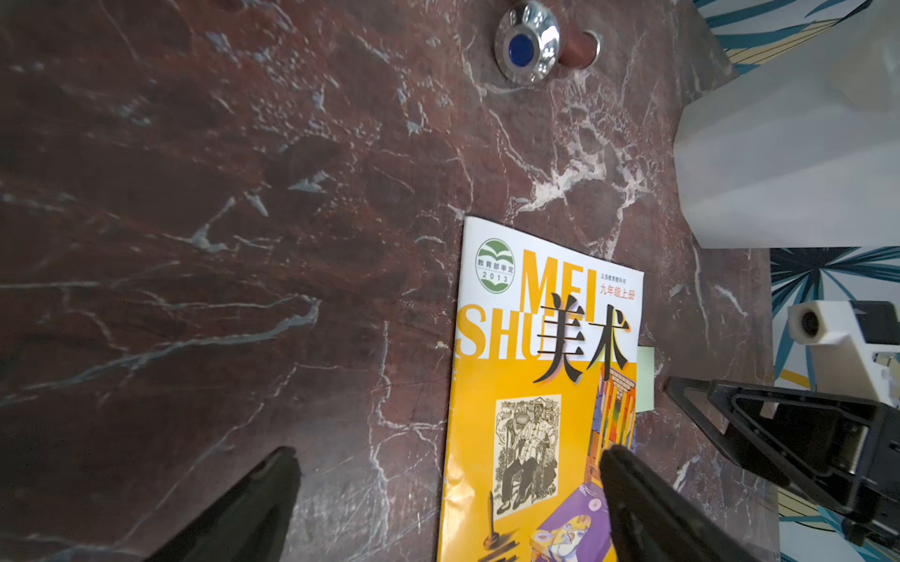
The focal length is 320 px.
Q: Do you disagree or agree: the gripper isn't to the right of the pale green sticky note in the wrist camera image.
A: Agree.
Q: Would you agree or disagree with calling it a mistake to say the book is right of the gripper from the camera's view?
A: Disagree.
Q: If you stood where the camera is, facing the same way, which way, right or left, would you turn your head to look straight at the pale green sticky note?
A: Right.
